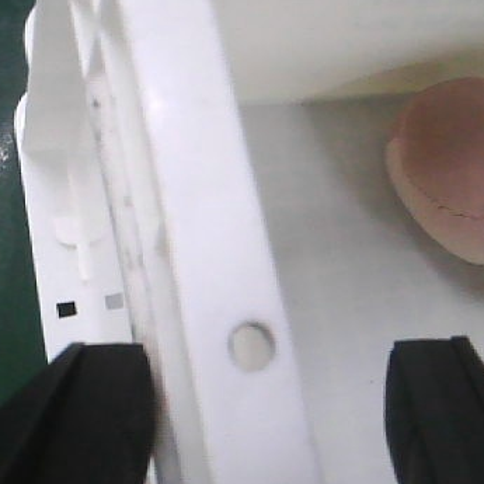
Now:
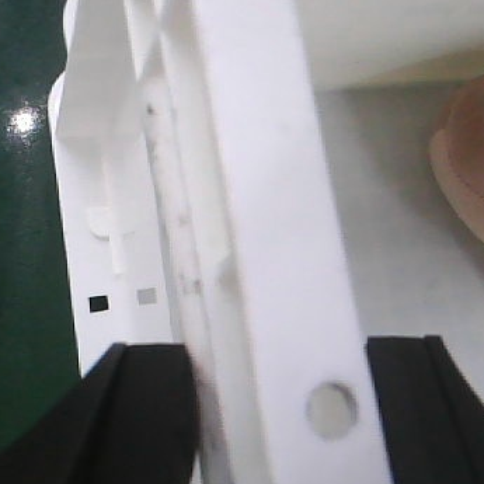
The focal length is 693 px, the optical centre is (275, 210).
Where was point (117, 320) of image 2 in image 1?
[85, 325]
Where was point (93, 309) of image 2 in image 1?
[61, 314]
